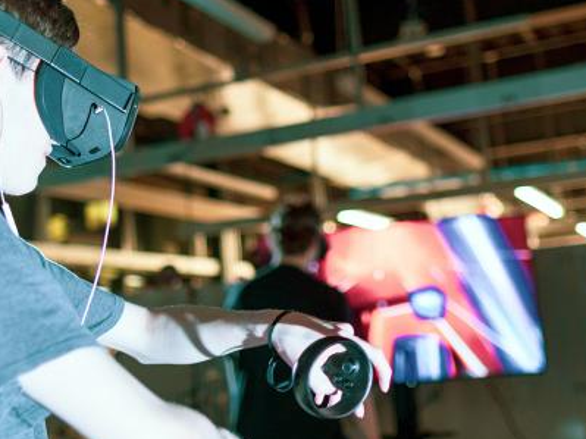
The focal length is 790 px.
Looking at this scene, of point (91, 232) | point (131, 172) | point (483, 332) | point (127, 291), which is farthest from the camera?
point (91, 232)

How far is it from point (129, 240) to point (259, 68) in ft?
12.8

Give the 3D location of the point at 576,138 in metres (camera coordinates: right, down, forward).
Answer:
(3.43, -0.97, 9.43)

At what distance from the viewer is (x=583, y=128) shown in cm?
915

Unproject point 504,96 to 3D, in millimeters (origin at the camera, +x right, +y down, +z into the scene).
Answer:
(954, -555, 3538)

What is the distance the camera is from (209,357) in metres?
1.18

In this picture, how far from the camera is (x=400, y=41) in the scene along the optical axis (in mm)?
3926

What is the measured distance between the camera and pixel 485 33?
3664mm

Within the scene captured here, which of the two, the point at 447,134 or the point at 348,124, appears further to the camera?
the point at 447,134

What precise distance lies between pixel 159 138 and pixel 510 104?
517 centimetres

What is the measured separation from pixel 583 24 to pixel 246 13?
468 centimetres

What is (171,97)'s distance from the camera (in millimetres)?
4550

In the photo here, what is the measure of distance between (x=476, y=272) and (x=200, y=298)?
1944 millimetres

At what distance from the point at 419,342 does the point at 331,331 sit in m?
2.45

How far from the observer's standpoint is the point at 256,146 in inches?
160

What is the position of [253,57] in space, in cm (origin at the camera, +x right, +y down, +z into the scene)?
(-27, -113, 557)

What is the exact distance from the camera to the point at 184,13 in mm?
4922

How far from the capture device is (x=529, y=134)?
9.39 metres

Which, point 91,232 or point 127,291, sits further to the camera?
point 91,232

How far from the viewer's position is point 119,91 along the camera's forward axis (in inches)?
40.8

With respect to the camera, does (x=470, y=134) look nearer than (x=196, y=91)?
No

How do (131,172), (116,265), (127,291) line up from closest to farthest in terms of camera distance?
1. (131,172)
2. (127,291)
3. (116,265)

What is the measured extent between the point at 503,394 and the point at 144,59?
282 cm
